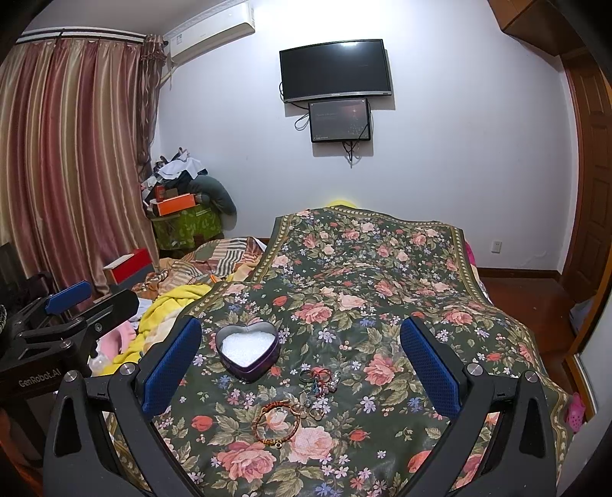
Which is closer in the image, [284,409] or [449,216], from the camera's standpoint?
[284,409]

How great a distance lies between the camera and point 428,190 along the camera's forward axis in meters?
1.405

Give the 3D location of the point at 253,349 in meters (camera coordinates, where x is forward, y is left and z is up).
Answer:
(0.333, 0.068, -0.146)

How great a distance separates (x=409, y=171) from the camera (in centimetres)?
139.8

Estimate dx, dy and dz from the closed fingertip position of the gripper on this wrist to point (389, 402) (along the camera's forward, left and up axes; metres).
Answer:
(0.104, -0.112, -0.148)

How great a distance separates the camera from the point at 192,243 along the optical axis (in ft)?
5.284

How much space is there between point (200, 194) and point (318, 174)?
2.923 ft

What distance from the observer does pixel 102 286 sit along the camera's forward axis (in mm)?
1296

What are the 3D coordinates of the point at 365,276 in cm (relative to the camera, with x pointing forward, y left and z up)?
(56.9, -16.8, -5.8)

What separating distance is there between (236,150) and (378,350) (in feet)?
5.899

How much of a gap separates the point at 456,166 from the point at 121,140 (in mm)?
2570

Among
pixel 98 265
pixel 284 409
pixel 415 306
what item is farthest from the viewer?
pixel 98 265

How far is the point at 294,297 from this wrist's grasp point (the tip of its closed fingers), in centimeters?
32.6

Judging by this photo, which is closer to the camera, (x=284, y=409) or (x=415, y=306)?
(x=284, y=409)

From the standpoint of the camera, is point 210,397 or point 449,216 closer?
point 210,397

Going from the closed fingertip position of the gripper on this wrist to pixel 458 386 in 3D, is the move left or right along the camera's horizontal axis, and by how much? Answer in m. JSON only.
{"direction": "right", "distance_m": 0.052}

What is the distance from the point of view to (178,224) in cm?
158.7

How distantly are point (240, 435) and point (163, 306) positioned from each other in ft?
1.494

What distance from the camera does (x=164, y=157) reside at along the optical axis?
1.752 m

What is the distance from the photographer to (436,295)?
1.876 ft

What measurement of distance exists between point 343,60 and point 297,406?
1749mm

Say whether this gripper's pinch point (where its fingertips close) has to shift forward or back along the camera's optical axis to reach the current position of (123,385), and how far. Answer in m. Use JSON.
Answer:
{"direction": "back", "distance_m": 0.077}

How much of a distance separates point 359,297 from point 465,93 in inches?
65.19

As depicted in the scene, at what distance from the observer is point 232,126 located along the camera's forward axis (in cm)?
164.2

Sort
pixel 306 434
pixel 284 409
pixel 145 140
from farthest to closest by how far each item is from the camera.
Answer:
pixel 145 140
pixel 284 409
pixel 306 434

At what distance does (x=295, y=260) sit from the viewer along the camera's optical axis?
75.4 cm

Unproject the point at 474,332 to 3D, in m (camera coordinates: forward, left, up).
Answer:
(0.274, -0.271, -0.123)
